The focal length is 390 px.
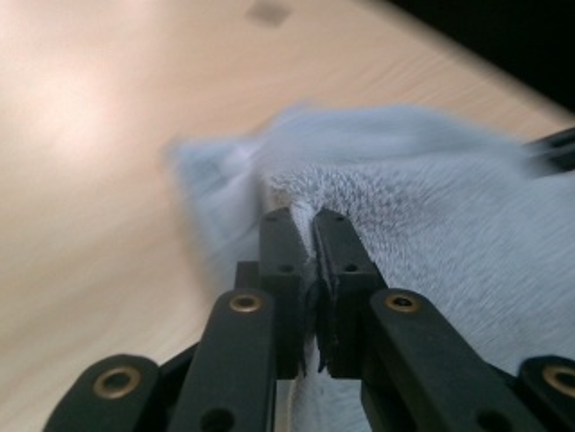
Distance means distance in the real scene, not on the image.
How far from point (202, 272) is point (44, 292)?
80 mm

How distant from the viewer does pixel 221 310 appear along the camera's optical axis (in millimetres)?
70

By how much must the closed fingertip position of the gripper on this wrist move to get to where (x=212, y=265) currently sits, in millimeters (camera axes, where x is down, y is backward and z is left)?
(21, -111, 46)

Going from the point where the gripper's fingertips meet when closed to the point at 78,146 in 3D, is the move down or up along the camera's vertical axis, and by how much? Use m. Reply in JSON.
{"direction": "up", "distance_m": 0.054}

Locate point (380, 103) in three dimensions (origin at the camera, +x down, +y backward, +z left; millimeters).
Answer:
(-121, -427, -99)

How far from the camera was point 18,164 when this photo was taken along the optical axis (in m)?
0.228

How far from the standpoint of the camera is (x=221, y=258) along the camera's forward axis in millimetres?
226

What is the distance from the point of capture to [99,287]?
0.639 feet

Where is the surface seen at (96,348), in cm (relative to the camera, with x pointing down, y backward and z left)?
(6.2, -17.6, 8.9)

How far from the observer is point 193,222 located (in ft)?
0.790

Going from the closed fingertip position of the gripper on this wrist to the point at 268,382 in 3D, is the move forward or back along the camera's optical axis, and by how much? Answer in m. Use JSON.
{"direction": "back", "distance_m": 0.060}

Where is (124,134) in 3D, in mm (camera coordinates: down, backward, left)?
(-59, -274, 117)

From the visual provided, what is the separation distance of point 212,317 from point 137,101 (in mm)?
278

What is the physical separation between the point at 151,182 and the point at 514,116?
48.1 centimetres

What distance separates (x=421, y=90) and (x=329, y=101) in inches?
6.11

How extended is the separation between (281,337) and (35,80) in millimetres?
306

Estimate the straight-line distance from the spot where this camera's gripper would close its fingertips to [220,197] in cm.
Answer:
14.8

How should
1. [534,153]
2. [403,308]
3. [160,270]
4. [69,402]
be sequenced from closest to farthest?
[69,402], [403,308], [160,270], [534,153]

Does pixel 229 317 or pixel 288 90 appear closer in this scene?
pixel 229 317

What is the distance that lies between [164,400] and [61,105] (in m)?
0.281

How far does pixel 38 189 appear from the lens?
0.722 feet

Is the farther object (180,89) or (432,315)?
(180,89)

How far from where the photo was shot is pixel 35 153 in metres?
0.236

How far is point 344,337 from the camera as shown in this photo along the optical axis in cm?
8.0

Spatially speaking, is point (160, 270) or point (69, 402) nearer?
point (69, 402)

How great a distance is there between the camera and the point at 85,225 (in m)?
0.215

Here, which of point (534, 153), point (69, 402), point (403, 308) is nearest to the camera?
point (69, 402)
